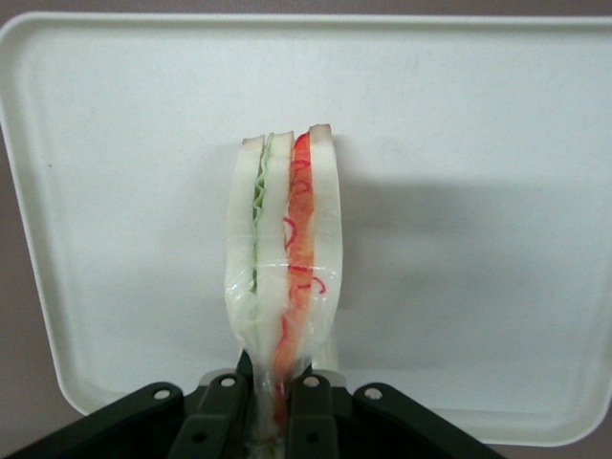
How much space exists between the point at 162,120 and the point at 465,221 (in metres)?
0.19

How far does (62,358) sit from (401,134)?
28.2 cm

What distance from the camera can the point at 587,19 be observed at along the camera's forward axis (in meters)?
0.19

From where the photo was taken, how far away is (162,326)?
0.846 ft

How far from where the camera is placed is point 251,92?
0.687 feet

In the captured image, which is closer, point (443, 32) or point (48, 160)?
point (443, 32)

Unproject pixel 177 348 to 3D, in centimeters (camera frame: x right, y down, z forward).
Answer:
(-9.3, 8.1, 26.3)

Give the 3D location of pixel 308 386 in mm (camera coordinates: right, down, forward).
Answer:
(0, 47, 115)

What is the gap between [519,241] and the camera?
225mm

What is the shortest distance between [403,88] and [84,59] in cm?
18.0

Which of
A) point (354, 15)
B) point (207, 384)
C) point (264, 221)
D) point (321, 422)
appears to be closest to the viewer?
point (321, 422)

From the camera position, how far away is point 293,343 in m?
0.13

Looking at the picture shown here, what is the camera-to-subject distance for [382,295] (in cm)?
24.1

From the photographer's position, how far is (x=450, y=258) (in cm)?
23.1

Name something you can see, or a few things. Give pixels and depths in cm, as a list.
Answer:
- wrapped sandwich [286, 248]: 13.8 cm
- tray [478, 143]: 21.0 cm

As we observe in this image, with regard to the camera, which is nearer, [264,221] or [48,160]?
[264,221]

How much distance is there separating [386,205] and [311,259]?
10.3 centimetres

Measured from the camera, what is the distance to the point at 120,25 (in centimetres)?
20.3
